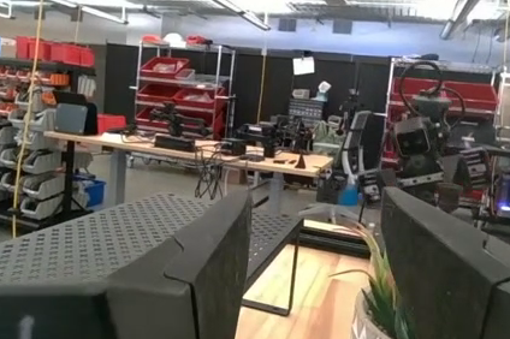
Q: What's the forward offset of the plant from the fingertips along the tool axis, in cm?
A: I'd say 12.8 centimetres.
Q: In the robot's wrist image, does the tool tip move up or down to aim at the plant?
A: Down, as the camera sees it.
Q: How far across, left or right, is the plant from the jaws, in cm?
A: That's 6.9 centimetres to the right.
